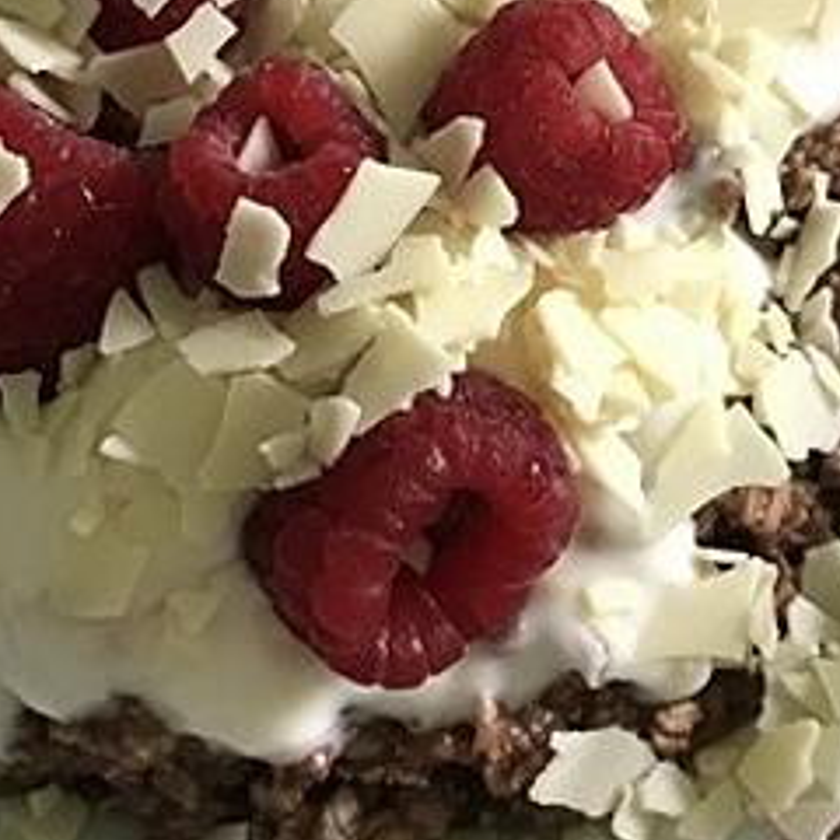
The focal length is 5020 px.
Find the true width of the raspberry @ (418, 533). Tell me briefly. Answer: Probably around 2.1 cm.
